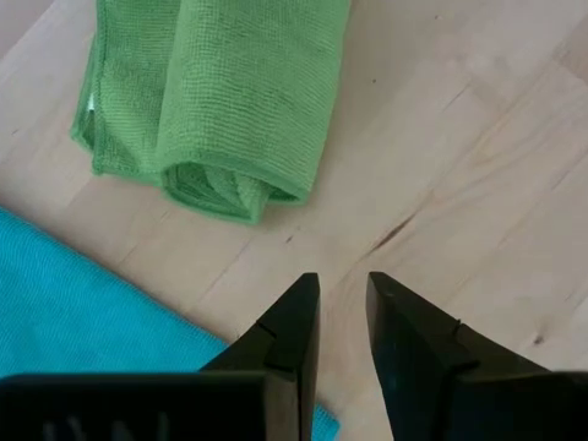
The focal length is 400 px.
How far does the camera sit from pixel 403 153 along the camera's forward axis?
0.211m

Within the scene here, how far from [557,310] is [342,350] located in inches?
4.40

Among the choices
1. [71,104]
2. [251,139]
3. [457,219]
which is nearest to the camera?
[251,139]

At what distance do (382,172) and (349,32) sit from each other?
8.0 centimetres

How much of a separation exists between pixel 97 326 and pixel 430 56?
0.234m

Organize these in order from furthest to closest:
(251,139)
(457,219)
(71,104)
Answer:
(71,104), (457,219), (251,139)

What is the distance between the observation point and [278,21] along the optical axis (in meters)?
0.179

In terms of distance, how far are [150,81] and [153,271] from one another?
105mm

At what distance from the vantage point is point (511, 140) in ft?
0.675

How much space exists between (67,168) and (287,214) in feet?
0.434

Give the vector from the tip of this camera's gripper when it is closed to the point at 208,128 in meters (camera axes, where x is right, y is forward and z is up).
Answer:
(-0.049, 0.062, 0.060)

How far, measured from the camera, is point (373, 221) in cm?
21.0

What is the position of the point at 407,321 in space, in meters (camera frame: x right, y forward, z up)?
(0.022, 0.077, -0.020)

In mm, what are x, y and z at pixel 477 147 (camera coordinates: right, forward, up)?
(97, 207, 38)

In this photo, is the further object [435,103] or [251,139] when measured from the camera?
[435,103]

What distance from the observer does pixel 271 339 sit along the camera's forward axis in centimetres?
6.7

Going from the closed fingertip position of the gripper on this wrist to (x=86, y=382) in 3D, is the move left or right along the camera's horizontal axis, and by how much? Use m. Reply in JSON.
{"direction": "left", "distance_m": 0.030}

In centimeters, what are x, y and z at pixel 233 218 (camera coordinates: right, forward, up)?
(-3.2, 20.9, 0.1)

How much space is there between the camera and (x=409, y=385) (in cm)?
6.4

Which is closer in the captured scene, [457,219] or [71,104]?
[457,219]

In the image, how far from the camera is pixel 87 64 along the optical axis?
0.750 ft

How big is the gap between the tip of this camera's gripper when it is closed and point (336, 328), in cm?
10.7

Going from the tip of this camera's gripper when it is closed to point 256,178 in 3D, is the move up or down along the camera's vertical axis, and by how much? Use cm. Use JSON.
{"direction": "up", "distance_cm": 4.1}

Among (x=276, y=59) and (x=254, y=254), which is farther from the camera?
(x=254, y=254)

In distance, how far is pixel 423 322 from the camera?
2.89 inches

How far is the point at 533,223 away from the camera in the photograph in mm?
202

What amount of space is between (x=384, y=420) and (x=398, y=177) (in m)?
0.153
